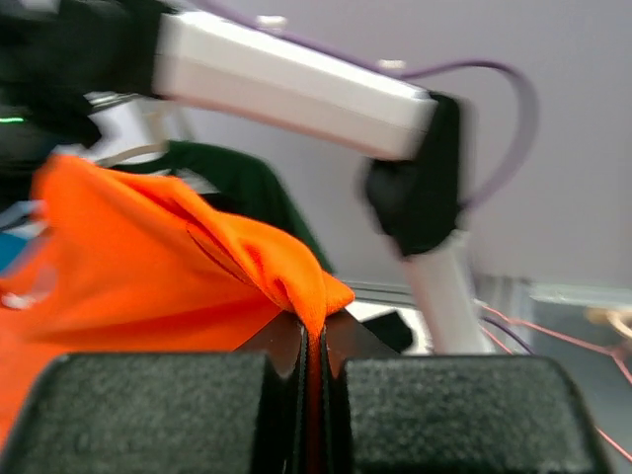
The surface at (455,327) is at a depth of 41.0 cm.
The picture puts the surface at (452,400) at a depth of 3.2 cm.
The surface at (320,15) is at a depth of 61.5 cm.
